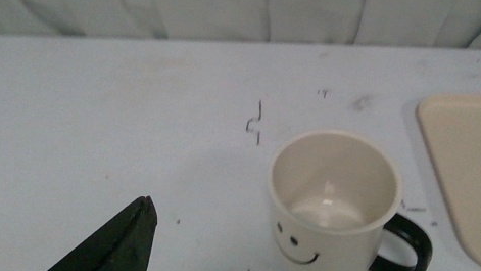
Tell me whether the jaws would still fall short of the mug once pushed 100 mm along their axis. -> yes
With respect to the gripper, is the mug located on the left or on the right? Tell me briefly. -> Right, I think.
